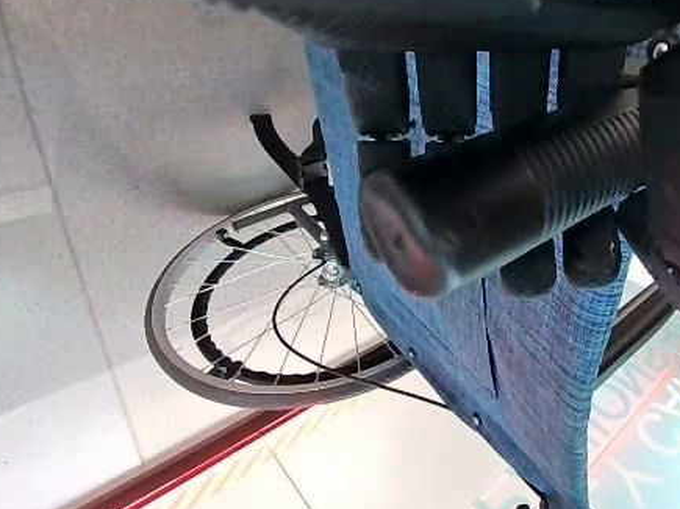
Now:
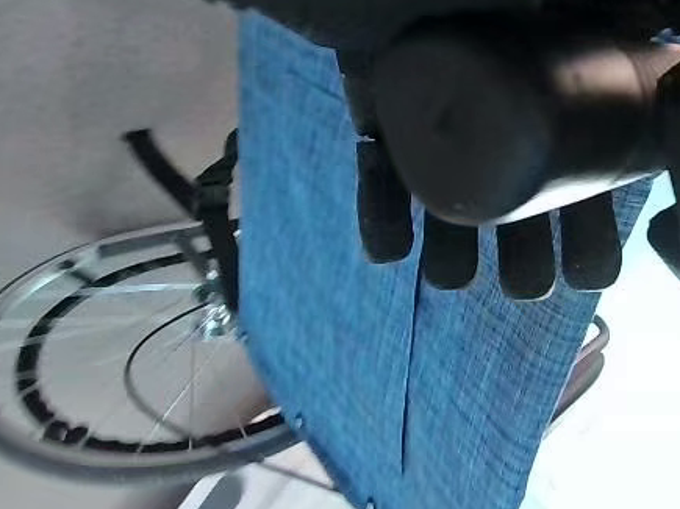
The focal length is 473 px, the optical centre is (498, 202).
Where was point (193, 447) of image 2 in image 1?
[329, 376]
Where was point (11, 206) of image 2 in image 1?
[157, 198]
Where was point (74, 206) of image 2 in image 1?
[204, 192]
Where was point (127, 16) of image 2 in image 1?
[211, 21]
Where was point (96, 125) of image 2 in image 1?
[206, 121]
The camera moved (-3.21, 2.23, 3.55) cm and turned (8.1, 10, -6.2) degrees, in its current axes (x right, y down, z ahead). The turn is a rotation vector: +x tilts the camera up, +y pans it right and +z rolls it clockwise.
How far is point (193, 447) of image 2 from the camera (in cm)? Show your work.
In image 1: (329, 376)
Lens distortion: small
Without the rotation = (329, 376) rotated by (-8.1, -10, 6.2) degrees = (188, 449)
Shift in x = 188 - 193 = -5 px, too small to triangulate
Depth by eye ≈ 46.9 cm
